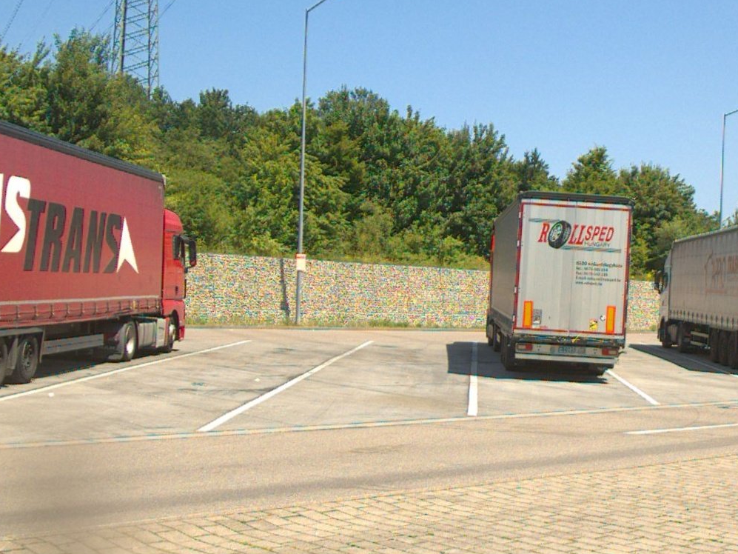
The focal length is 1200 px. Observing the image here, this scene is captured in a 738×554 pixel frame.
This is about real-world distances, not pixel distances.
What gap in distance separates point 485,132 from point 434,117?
3877mm

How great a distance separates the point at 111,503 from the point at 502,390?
14.6 m

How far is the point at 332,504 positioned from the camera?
8.50 metres

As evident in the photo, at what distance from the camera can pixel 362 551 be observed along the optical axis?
278 inches

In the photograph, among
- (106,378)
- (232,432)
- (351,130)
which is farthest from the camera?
(351,130)

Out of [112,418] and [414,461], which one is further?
[112,418]

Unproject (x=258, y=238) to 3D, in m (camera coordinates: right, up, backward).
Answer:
(-4.58, 1.51, -50.92)

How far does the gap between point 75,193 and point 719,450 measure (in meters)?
13.6

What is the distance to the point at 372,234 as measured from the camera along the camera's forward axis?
55384 millimetres

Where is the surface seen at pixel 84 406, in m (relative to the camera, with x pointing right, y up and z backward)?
(-4.13, -1.82, -17.98)

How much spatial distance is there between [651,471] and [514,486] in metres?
1.76

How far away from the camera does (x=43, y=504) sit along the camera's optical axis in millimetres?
9442

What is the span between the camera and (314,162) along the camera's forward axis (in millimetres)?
55800

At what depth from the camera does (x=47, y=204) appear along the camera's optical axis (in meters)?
21.3

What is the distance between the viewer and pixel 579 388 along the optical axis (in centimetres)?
2497

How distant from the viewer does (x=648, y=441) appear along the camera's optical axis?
14497mm

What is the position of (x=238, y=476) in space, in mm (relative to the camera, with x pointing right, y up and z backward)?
(-1182, -1741, -11072)

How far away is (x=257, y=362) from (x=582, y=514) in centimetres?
2039

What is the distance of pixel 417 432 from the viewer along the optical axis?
1567 cm

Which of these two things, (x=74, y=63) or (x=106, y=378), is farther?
(x=74, y=63)

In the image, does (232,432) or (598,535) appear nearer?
(598,535)

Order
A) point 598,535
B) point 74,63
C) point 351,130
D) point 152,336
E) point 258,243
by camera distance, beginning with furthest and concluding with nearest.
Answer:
point 351,130, point 258,243, point 74,63, point 152,336, point 598,535

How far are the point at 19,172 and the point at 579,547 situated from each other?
14797 millimetres
